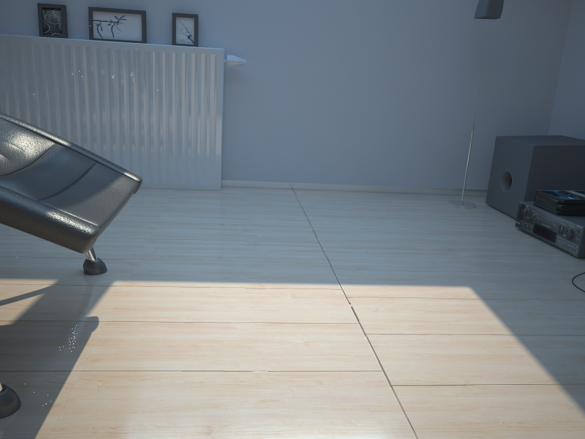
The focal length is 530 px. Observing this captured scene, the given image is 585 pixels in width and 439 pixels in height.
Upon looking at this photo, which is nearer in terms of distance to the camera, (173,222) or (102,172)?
(102,172)

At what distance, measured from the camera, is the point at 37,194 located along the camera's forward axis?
1.13 meters

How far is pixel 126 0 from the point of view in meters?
2.88

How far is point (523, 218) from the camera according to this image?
2.59m

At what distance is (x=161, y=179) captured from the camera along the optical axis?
304 cm

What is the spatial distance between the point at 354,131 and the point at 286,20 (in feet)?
2.48

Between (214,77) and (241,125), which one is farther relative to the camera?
(241,125)

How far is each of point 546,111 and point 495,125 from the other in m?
0.33

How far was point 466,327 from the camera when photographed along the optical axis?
1.54 metres

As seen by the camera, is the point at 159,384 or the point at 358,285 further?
the point at 358,285

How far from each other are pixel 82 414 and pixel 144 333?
1.15ft

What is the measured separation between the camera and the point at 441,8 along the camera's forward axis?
3.07 metres

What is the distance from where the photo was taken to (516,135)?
3.33 m

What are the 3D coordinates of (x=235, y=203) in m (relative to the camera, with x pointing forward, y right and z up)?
(2.82, -0.30, 0.08)

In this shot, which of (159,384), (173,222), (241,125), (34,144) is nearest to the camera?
(159,384)

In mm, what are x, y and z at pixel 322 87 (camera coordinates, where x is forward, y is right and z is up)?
(3122, 178, 780)

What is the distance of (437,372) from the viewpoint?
1.30 metres

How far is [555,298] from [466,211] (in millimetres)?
1215

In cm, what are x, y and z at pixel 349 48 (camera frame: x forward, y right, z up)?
(308, 33, 100)

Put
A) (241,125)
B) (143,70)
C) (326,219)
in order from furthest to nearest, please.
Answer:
(241,125) → (143,70) → (326,219)

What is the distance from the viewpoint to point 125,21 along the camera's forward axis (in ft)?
9.42

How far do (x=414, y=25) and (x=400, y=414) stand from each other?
8.35 ft

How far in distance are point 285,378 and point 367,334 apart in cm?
33
